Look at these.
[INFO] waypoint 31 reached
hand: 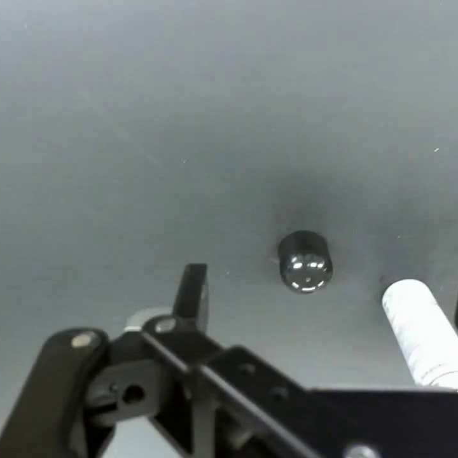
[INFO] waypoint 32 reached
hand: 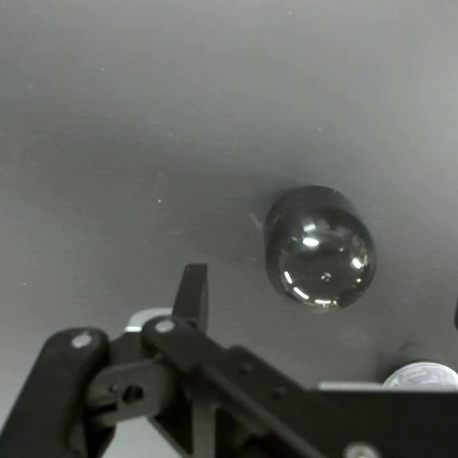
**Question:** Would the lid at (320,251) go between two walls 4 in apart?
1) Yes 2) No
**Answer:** 1

